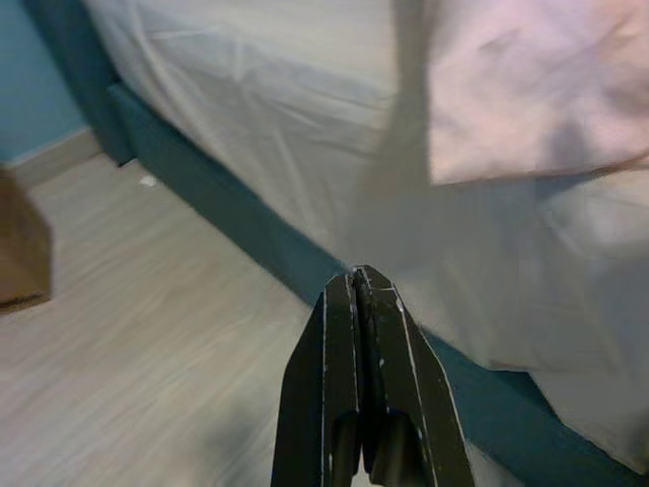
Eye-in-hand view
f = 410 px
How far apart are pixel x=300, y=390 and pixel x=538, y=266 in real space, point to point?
It comes to 29.4cm.

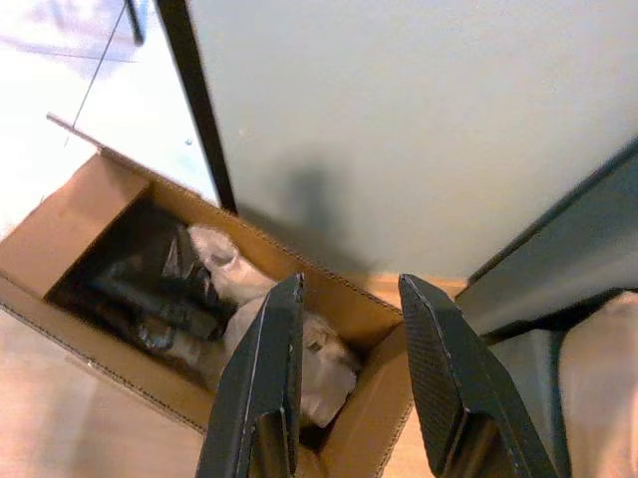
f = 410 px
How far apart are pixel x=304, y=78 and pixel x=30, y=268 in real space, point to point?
It comes to 34.7cm.

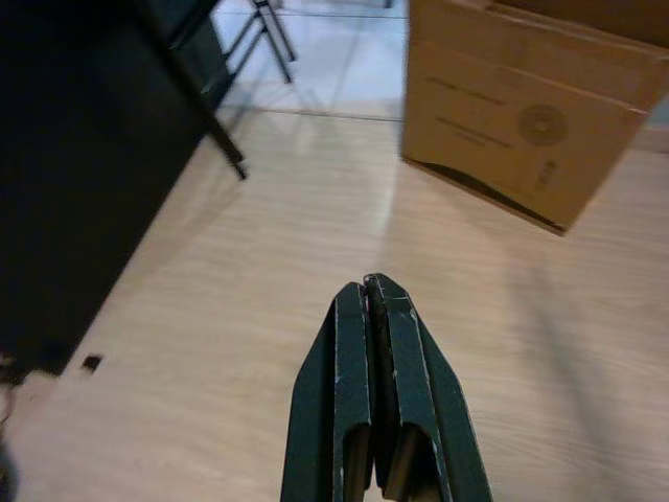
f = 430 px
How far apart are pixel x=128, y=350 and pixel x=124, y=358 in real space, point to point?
It comes to 1.5cm.

